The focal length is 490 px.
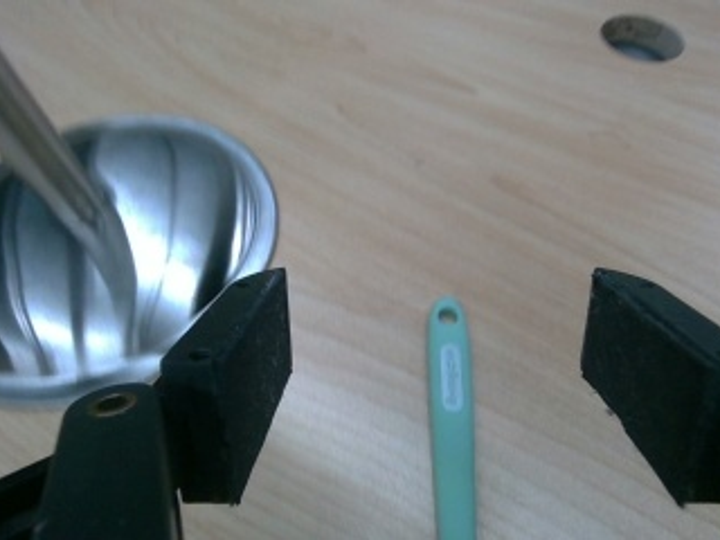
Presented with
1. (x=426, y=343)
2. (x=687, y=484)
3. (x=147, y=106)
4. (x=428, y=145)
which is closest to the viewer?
(x=687, y=484)

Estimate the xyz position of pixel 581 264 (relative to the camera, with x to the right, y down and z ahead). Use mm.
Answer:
(94, -2, 200)

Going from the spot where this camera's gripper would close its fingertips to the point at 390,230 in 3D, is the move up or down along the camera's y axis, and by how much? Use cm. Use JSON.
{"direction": "up", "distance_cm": 2.4}

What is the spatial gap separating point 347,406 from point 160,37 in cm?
25.1

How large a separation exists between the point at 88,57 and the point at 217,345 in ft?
0.936

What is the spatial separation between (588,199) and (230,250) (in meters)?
0.161

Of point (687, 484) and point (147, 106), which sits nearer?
point (687, 484)

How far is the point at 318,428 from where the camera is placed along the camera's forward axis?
170 millimetres

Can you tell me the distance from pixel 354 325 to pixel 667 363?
0.418 feet

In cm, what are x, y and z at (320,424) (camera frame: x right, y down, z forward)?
(-1.3, 5.3, 17.0)

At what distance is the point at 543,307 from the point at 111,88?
9.82 inches

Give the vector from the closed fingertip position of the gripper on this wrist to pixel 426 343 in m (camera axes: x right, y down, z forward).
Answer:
(0.008, 0.021, 0.073)

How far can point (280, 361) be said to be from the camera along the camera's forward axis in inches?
3.75

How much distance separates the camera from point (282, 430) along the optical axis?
0.558ft

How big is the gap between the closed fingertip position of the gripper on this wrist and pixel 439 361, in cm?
7.1

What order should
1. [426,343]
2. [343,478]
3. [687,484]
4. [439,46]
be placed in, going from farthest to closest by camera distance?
[439,46] → [426,343] → [343,478] → [687,484]

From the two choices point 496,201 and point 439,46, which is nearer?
point 496,201

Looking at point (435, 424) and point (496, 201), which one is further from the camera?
point (496, 201)

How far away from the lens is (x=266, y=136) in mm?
248

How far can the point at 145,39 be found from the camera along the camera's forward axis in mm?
297

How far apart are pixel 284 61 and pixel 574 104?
163 mm

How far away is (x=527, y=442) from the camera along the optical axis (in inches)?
6.41

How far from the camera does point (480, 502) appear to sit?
0.506ft

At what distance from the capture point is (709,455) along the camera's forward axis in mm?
67

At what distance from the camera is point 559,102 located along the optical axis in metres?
0.255

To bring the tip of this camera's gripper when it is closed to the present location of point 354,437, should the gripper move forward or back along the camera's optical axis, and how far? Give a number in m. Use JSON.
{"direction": "forward", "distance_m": 0.056}

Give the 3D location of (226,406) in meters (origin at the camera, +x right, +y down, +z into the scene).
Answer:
(-0.019, 0.019, 0.071)
